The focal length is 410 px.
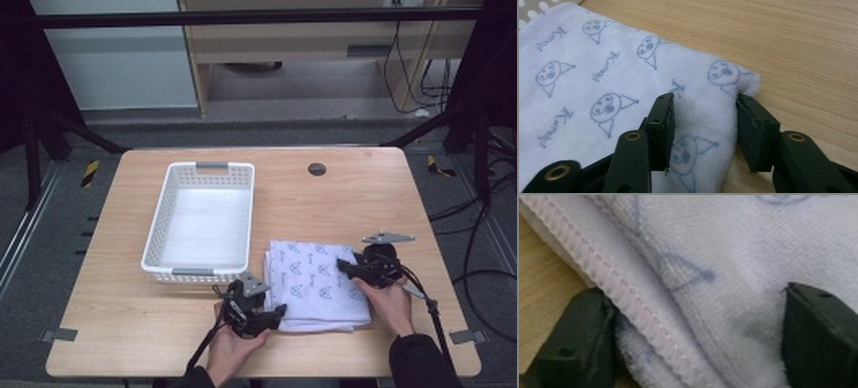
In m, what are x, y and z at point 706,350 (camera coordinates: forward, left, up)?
(0.085, -0.003, -0.012)

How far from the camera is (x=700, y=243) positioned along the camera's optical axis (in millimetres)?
88

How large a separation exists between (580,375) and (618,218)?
36mm

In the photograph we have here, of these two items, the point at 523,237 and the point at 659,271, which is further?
the point at 523,237

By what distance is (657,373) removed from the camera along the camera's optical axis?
0.276ft

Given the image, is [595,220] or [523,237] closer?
[595,220]

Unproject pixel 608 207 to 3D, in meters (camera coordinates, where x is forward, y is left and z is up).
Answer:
(0.087, 0.017, 0.018)

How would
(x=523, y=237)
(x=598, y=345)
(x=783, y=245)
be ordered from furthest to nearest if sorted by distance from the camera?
(x=523, y=237) > (x=783, y=245) > (x=598, y=345)

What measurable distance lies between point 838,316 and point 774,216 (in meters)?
0.031

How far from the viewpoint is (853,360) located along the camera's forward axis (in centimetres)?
6.8

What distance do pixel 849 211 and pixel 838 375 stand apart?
50mm

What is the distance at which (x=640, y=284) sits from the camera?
0.285ft

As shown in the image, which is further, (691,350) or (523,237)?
(523,237)

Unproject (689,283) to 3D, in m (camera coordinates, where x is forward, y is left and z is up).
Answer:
(0.084, 0.000, 0.002)

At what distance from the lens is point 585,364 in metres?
0.066

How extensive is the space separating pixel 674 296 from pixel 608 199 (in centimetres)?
2.4

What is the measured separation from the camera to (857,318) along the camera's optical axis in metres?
0.077

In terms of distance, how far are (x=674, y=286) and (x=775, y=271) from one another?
0.081 ft

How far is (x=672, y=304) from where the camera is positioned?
0.087m

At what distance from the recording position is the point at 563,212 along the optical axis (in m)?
0.089

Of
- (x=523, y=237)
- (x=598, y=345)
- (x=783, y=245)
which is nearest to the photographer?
(x=598, y=345)

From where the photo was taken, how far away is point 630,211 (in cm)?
8.4
